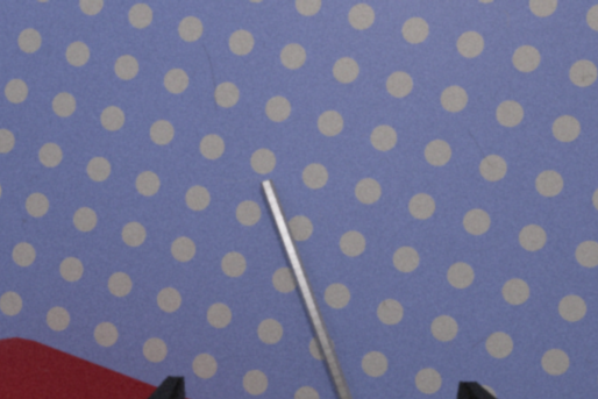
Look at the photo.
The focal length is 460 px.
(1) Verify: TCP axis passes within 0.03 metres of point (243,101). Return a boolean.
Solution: false
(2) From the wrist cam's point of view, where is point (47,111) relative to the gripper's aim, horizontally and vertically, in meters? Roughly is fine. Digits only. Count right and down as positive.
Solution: [-0.09, -0.06]
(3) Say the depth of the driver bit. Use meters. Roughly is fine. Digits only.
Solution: 0.14
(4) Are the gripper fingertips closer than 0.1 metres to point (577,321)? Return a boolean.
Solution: true
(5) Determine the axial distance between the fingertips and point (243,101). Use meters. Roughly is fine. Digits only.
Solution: 0.06
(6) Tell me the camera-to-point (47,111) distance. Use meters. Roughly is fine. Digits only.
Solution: 0.15
